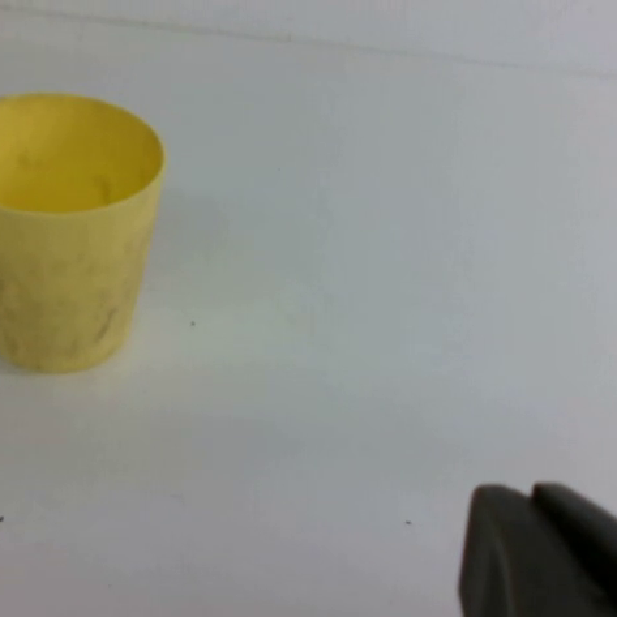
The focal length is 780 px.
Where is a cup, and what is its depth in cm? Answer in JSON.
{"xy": [50, 235], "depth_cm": 24.8}
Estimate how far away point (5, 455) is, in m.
0.277
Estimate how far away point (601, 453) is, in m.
0.304
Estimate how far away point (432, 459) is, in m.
0.294
